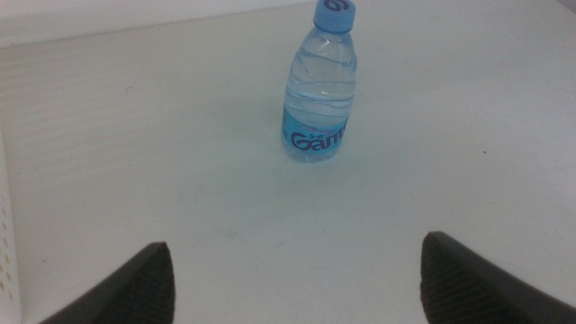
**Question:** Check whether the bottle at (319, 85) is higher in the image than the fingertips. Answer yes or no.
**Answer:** yes

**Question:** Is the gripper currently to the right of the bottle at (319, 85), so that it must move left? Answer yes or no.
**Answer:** no

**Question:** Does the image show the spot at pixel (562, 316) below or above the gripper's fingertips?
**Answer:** below

